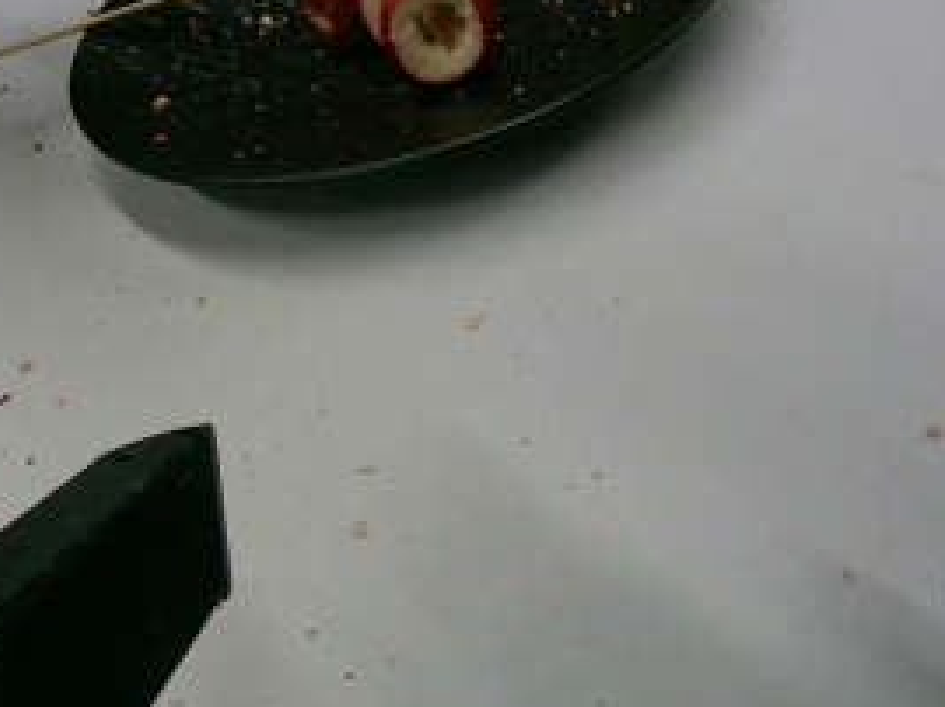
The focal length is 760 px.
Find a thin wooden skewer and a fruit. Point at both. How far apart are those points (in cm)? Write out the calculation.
Thin wooden skewer: pixel (141, 5), depth ≈ 24.8 cm
Fruit: pixel (435, 36), depth ≈ 20.1 cm
Gap in the image plane ≈ 10.7 cm
Depth gap = 24.8 - 20.1 = 4.7 cm
Straight-line distance = √(gap in the image plane² + depth gap²) = √(10.7² + 4.7²) = 11.7 cm
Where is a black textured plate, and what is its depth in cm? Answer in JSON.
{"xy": [218, 103], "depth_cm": 21.7}
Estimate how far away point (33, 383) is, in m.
0.18
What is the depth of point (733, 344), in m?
0.15
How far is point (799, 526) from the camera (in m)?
0.12
